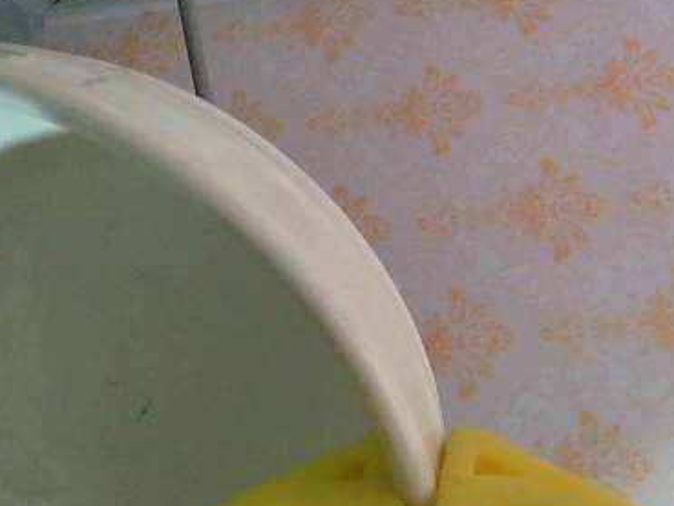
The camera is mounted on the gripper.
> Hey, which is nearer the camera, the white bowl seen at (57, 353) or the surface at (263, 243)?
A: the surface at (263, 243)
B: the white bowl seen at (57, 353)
A
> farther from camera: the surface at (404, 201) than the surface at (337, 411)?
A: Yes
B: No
A
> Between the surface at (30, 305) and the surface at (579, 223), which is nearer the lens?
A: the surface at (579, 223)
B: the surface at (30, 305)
B
